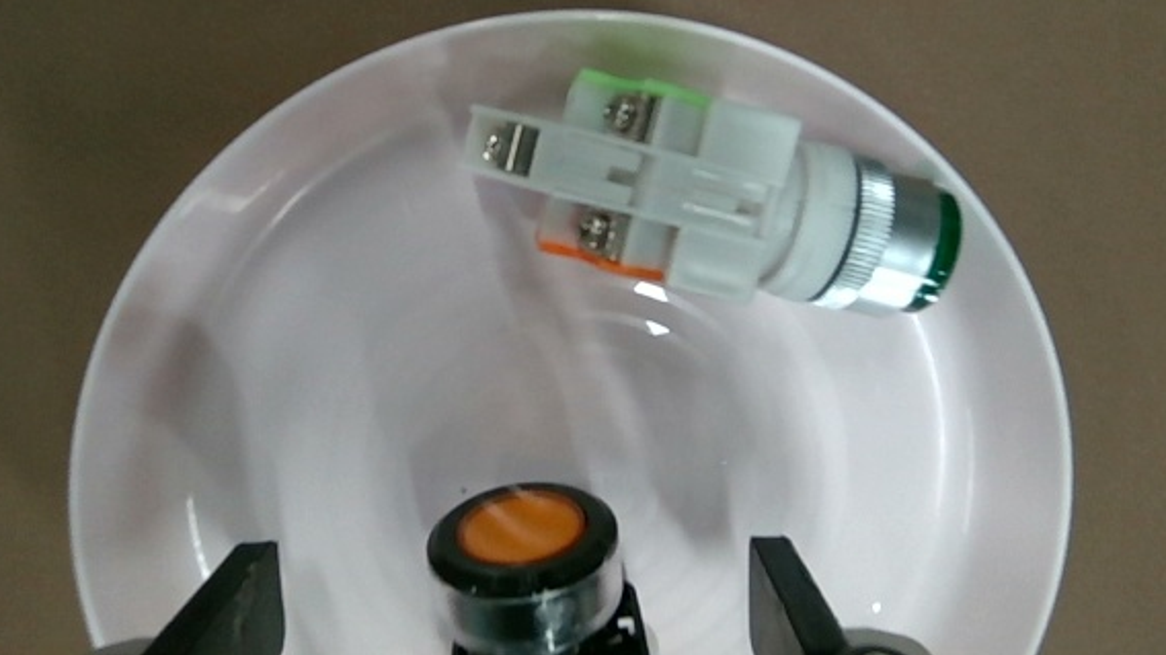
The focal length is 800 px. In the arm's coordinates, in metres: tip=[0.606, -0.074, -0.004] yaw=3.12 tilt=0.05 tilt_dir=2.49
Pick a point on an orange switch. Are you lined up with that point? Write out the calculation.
Orange switch: at (518, 555)
Where the gripper would land: (515, 553)
Error right in the picture ~ 0.001 m
Error up in the picture ~ 0.015 m
Picture right, in the arm's axes = (cos(yaw), sin(yaw)) = (cos(3.12), sin(3.12)) = (-1.000, 0.022)
Picture up, in the arm's axes = (-sin(yaw), cos(yaw)) = (-0.022, -1.000)
Move = error right * picture right + error up * picture up = 0.001 * (-1.000, 0.022) + 0.015 * (-0.022, -1.000) = (-0.001, -0.015) m
Target = tip + move = (0.606, -0.074) + (-0.001, -0.015) = (0.605, -0.089) m
Length of the move = sqrt((-0.001)**2 + (-0.015)**2) = 0.015 m
Lined up (within 0.02 m)? 0.015 < 0.02, so yes
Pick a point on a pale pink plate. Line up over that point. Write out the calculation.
Pale pink plate: at (276, 366)
Where the gripper would land: (515, 553)
Error right in the picture ~ -0.045 m
Error up in the picture ~ 0.042 m
Picture right, in the arm's axes = (cos(yaw), sin(yaw)) = (cos(3.12), sin(3.12)) = (-1.000, 0.022)
Picture up, in the arm's axes = (-sin(yaw), cos(yaw)) = (-0.022, -1.000)
Move = error right * picture right + error up * picture up = -0.045 * (-1.000, 0.022) + 0.042 * (-0.022, -1.000) = (0.044, -0.043) m
Target = tip + move = (0.606, -0.074) + (0.044, -0.043) = (0.650, -0.117) m
Length of the move = sqrt(0.044**2 + (-0.043)**2) = 0.062 m
Lined up to begin with (within 0.02 m)? 0.062 >= 0.02, so no
